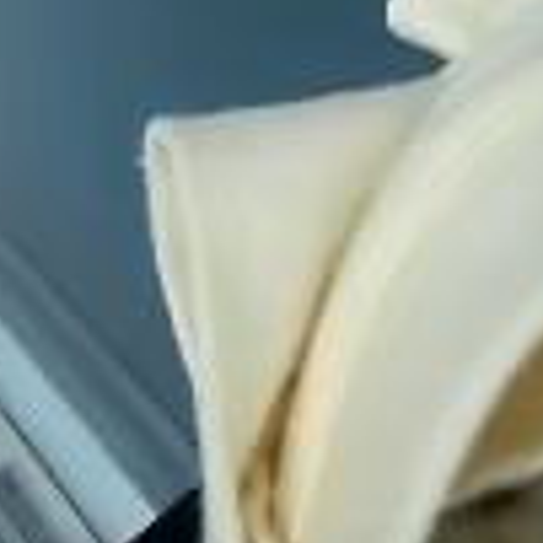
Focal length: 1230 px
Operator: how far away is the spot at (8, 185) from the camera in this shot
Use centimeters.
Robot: 61.5
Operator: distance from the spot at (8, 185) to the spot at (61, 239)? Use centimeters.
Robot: 6.6
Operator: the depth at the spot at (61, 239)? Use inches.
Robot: 22.3
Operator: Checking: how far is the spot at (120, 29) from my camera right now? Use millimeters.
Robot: 499
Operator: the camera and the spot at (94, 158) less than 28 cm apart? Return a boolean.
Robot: false
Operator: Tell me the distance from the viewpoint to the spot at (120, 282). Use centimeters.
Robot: 51.8
